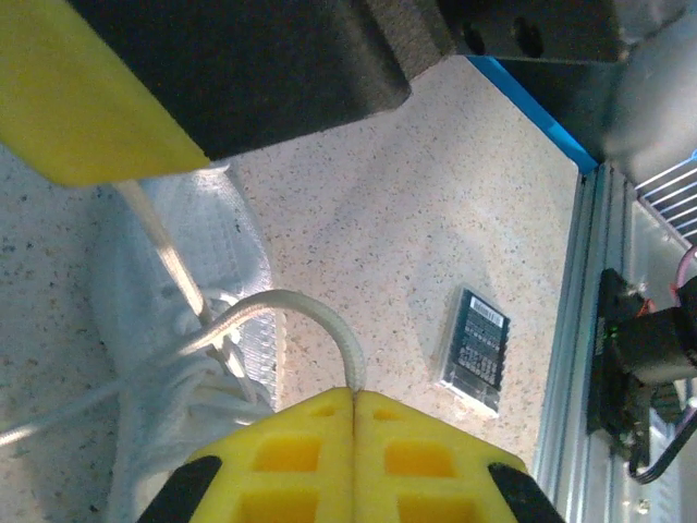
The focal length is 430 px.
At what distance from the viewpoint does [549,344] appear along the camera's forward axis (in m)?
0.375

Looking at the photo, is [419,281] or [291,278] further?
[419,281]

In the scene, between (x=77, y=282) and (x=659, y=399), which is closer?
(x=77, y=282)

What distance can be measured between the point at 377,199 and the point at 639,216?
1.507 ft

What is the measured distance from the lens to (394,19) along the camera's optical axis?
6.6 centimetres

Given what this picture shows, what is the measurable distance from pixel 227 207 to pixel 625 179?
0.608 metres

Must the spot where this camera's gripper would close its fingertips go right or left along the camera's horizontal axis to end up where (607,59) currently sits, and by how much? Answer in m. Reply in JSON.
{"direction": "right", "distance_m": 0.030}

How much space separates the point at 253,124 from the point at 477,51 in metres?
0.039

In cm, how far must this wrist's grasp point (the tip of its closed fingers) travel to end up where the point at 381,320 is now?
20.2

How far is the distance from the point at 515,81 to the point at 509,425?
18.71 inches

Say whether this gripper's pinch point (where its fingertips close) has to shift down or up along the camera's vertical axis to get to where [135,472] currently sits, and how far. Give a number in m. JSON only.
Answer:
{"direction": "down", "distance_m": 0.043}

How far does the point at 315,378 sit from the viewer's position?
0.826 ft

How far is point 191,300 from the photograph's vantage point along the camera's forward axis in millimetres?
186

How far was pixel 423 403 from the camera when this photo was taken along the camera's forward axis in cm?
28.3

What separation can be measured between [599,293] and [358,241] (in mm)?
298

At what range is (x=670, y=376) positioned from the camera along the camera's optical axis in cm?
36.3

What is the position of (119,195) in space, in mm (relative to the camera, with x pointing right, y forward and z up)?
(-127, 234, 36)

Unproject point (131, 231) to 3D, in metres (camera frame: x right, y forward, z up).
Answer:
(-0.103, 0.200, 0.014)

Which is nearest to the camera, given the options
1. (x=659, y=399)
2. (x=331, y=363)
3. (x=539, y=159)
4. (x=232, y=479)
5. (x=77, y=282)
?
(x=232, y=479)

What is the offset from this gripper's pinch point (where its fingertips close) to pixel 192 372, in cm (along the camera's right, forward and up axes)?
(-6.5, 7.8, -1.1)

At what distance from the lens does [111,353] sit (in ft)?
0.622

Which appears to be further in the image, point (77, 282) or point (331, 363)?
point (331, 363)

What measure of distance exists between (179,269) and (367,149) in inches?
8.44

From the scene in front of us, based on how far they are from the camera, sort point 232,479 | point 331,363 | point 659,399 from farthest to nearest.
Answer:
1. point 659,399
2. point 331,363
3. point 232,479

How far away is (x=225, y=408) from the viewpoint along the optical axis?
169mm

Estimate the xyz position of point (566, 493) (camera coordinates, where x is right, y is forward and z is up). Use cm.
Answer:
(16.4, 31.6, -17.5)

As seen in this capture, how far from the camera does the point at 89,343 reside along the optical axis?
20.1 centimetres
